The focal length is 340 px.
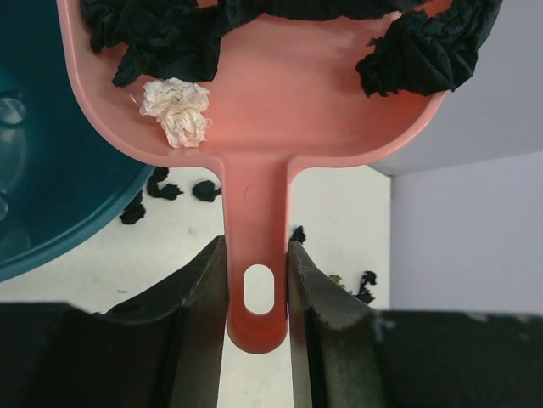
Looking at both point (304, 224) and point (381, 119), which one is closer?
point (381, 119)

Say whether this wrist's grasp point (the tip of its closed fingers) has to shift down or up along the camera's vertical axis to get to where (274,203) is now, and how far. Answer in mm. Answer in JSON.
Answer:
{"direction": "up", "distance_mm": 19}

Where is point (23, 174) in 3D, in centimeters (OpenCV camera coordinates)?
(-26.5, -3.6, 35.4)

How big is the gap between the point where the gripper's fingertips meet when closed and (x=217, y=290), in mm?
44

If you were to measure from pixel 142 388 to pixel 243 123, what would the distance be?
110 mm

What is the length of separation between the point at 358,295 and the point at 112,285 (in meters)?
0.56

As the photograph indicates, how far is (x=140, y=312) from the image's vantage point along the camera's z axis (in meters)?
0.07

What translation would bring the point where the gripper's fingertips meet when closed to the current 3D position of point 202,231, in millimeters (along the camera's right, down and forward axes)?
(-100, 20, 374)

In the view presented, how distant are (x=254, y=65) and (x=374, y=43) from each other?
4.8 centimetres

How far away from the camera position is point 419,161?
0.87 m

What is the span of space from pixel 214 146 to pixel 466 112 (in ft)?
2.02

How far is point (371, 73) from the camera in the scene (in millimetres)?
133

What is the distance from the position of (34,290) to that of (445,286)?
860 mm

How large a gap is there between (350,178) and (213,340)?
766 mm

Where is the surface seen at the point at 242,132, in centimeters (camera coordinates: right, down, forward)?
(-1.2, -3.2, 14.4)

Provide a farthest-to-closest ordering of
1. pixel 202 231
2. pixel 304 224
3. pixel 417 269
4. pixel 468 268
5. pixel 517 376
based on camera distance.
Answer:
pixel 417 269, pixel 468 268, pixel 304 224, pixel 202 231, pixel 517 376

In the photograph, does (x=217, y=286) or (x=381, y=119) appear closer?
(x=217, y=286)

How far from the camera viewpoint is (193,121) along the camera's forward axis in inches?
5.37

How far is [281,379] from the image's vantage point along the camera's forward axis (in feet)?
1.98

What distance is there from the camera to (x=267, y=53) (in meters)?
0.14

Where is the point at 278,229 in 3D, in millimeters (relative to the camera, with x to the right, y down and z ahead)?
(4, 8, 133)

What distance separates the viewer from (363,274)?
81.9cm

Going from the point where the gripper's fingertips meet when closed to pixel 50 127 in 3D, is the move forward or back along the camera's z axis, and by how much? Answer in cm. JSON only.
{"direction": "forward", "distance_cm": 19.0}

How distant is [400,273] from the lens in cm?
93.5

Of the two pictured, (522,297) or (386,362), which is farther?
(522,297)

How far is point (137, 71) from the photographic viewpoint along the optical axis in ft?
0.42

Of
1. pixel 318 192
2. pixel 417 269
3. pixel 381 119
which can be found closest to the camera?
pixel 381 119
